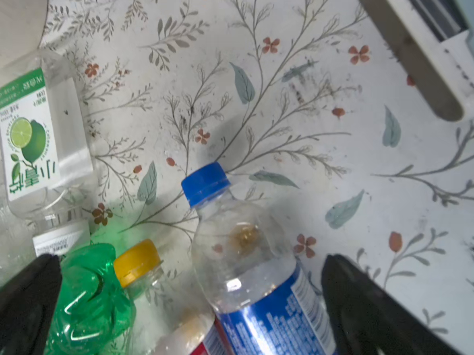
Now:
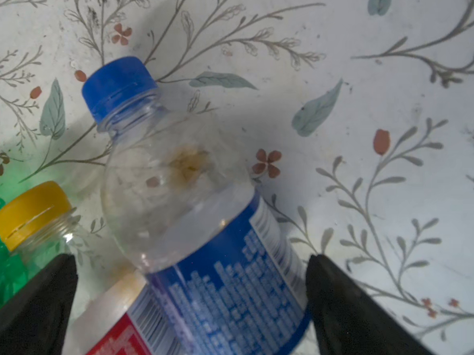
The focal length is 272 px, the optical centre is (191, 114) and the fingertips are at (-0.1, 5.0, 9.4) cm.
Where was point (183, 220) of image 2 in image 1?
[242, 279]
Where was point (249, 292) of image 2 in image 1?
[289, 337]
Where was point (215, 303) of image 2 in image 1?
[266, 340]
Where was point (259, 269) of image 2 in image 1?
[296, 322]
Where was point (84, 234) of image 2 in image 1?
[163, 281]
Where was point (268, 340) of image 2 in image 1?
out of view
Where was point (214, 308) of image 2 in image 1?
[266, 344]
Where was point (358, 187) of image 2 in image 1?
[377, 276]
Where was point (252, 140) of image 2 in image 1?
[294, 226]
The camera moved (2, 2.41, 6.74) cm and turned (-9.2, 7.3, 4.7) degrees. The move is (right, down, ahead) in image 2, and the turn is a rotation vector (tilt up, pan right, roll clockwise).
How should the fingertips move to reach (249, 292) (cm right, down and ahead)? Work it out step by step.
In image 1: (289, 337)
Lens distortion: small, but non-square pixels can throw off triangulation
Depth ≈ 8.6 cm
Right of the camera ≈ 1.8 cm
Down from the camera ≈ 5.3 cm
From the fingertips = (right, down, depth) - fingertips = (1.8, 5.3, 8.6) - (-0.1, 5.0, 9.4) = (1.9, 0.3, -0.8) cm
Between the fingers? yes
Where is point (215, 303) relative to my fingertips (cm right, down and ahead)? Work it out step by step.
In image 1: (266, 340)
Lens distortion: small, but non-square pixels can throw off triangulation
Depth ≈ 8.6 cm
Right of the camera ≈ 0.8 cm
Down from the camera ≈ 5.6 cm
From the fingertips = (right, down, depth) - fingertips = (0.8, 5.6, 8.6) - (-0.1, 5.0, 9.4) = (0.9, 0.6, -0.8) cm
Between the fingers? yes
